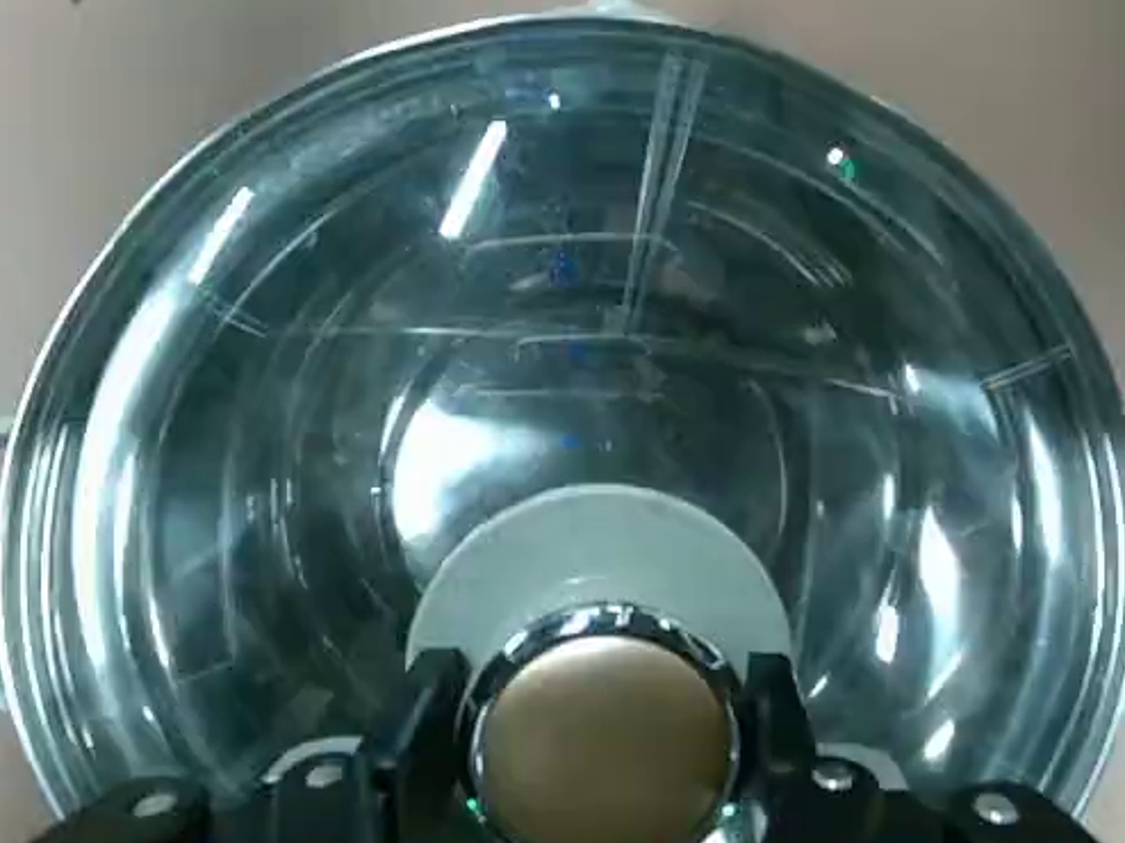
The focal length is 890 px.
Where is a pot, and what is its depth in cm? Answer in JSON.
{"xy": [602, 258], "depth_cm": 19.3}
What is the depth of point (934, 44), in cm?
30.7
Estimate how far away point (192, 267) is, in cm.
17.5
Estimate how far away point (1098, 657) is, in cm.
18.7
